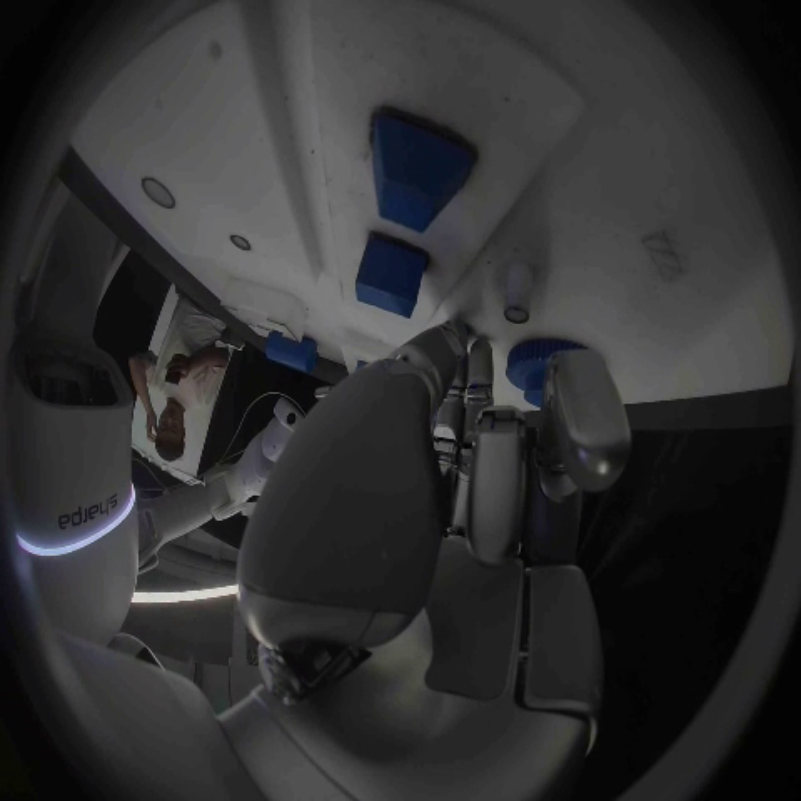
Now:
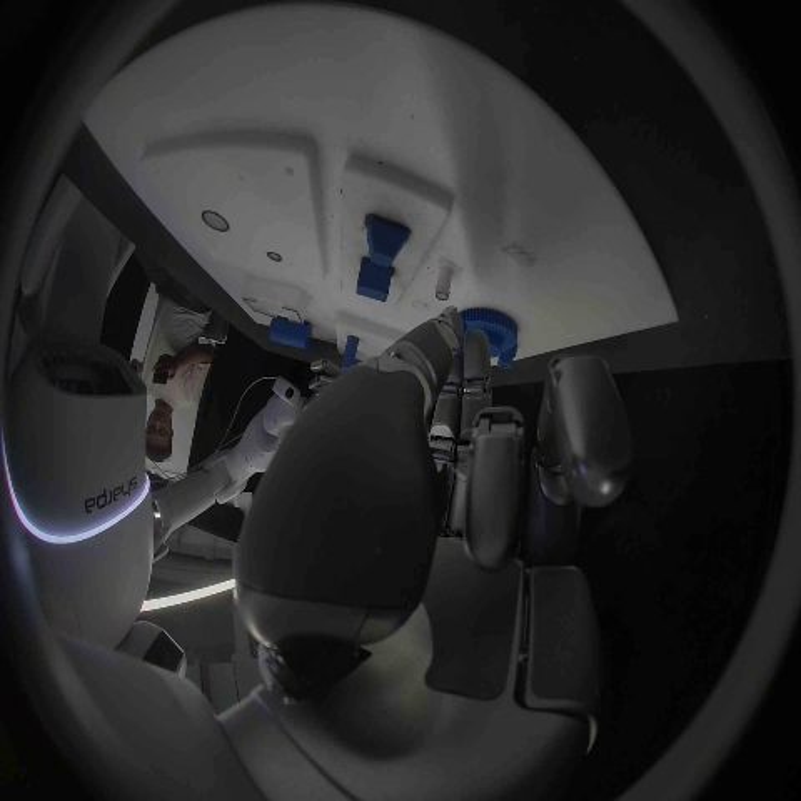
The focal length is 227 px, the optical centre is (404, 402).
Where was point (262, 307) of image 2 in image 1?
[248, 317]
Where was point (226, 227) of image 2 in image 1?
[171, 202]
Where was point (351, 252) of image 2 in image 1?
[348, 224]
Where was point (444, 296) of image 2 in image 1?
[521, 315]
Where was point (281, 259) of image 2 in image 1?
[250, 247]
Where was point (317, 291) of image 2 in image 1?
[314, 298]
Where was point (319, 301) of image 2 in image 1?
[319, 313]
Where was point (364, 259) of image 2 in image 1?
[372, 236]
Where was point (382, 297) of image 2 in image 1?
[403, 309]
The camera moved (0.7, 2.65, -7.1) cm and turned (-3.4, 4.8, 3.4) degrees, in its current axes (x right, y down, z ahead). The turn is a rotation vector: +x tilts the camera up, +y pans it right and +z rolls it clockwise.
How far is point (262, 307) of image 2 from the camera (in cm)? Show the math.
Same point in image 1: (248, 317)
Lens distortion: too large to triangulate
Depth by eye: about 22.3 cm
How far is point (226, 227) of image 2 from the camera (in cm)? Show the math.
Same point in image 1: (171, 202)
Lens distortion: too large to triangulate
Depth by eye: about 11.3 cm
